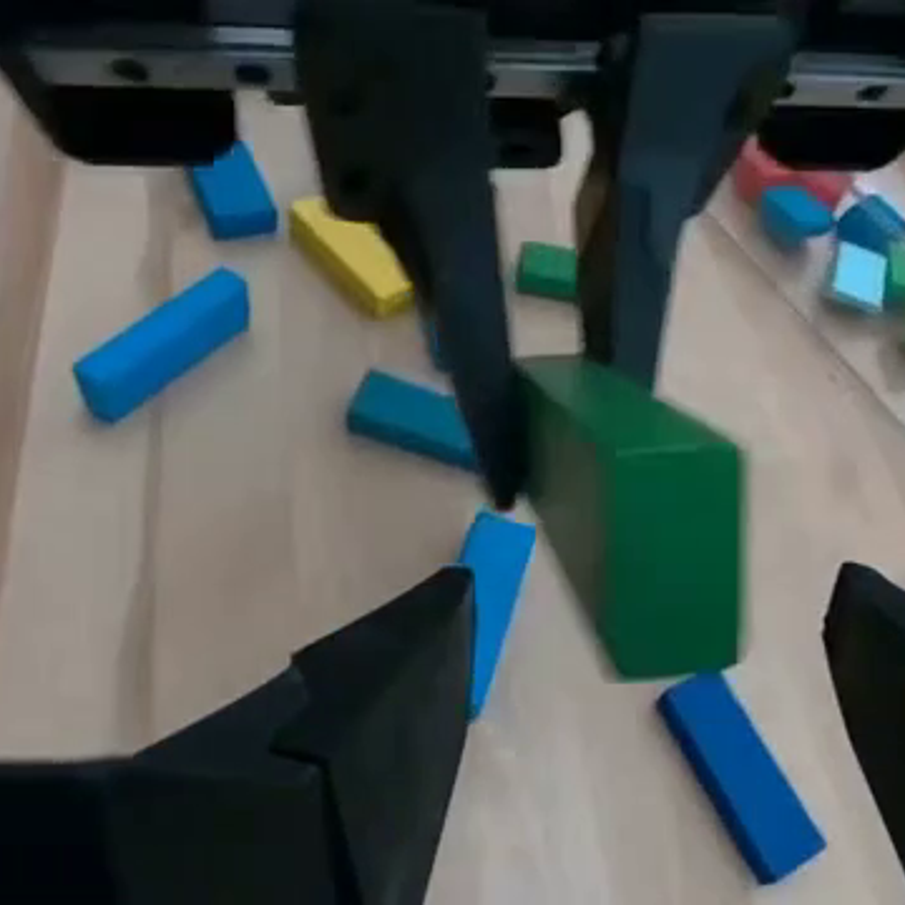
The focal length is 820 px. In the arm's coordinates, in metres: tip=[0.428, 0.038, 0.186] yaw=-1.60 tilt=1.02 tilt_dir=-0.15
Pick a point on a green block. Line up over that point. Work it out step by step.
Green block: at (634, 491)
Going straight down, the gripper lands at: (656, 596)
Offset right in the image ≈ -0.011 m
Offset up in the image ≈ -0.004 m
Image right, in the arm's axes = (cos(yaw), sin(yaw)) = (cos(-1.60), sin(-1.60)) = (-0.029, -1.000)
Image up, in the arm's axes = (-sin(yaw), cos(yaw)) = (1.000, -0.029)
Move = offset right × image right + offset up × image up = -0.011 × (-0.029, -1.000) + (-0.004) × (1.000, -0.029) = (-0.004, 0.011) m
Goal = tip + move = (0.428, 0.038) + (-0.004, 0.011) = (0.424, 0.049) m
Length of the move = √((-0.004)² + 0.011²) = 0.012 m
Lined up already (within 0.02 m)? 0.012 < 0.02, so yes
